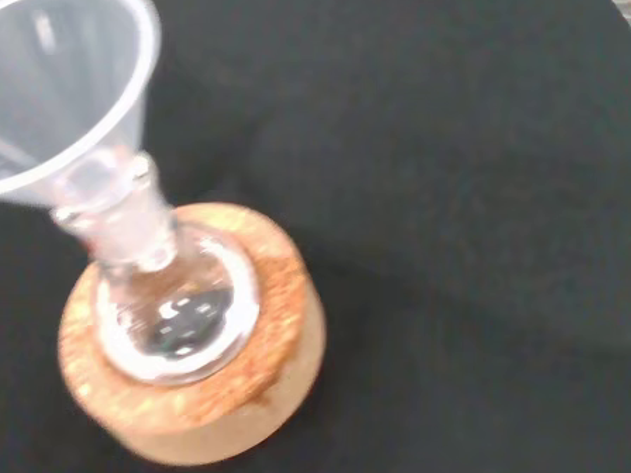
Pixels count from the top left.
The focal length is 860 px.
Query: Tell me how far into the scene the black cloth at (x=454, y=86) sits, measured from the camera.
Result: 13.3 inches
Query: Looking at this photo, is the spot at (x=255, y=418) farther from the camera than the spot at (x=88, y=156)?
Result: Yes
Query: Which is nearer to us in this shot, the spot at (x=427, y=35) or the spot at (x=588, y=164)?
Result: The spot at (x=588, y=164)
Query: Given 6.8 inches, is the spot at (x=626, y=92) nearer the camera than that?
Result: No
